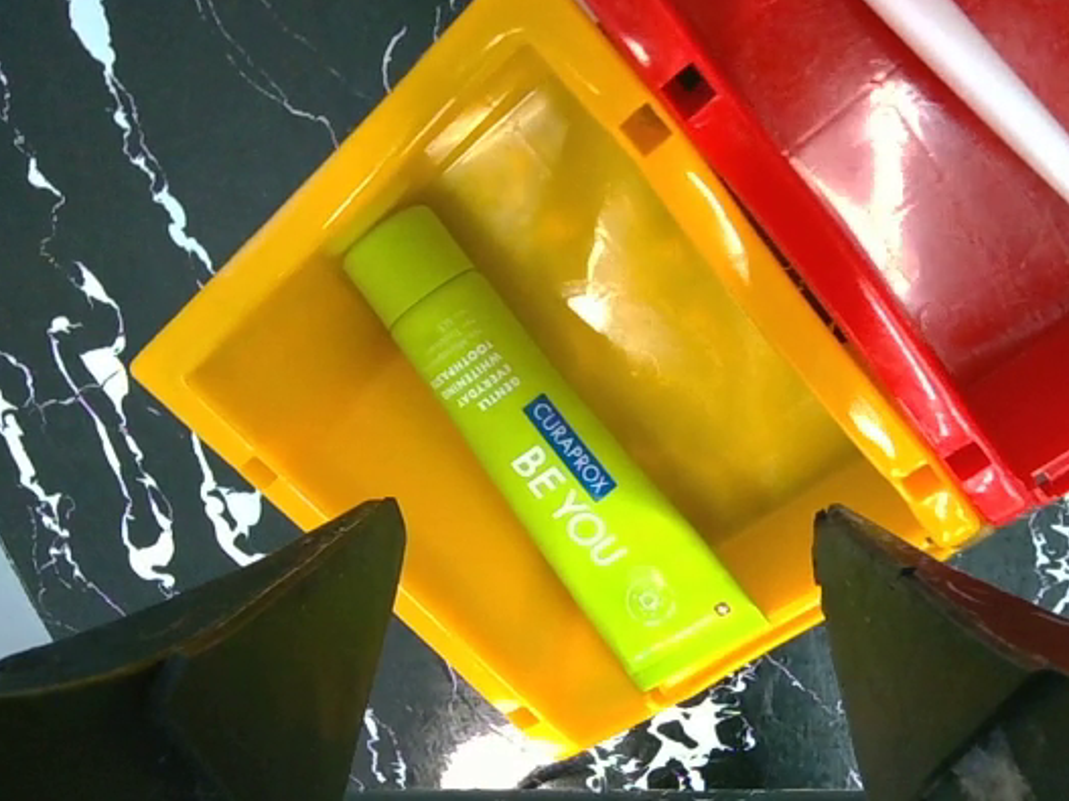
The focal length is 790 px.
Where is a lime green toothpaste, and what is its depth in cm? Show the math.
Position in the image: (635, 566)
Edges: (494, 482), (591, 412)
Apparent span = √((591 - 494)² + (482 - 412)²) = 120 px
Actual span ≈ 3.2 cm
Depth = focal length × actual span / apparent span = 790 × 3.2 / 120 = 21.1 cm
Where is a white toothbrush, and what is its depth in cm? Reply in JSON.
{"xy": [942, 39], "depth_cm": 17.1}
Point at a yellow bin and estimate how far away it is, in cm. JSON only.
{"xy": [522, 130], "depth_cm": 21.0}
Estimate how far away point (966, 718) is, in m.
0.083
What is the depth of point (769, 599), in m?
0.221
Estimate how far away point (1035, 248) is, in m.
0.209
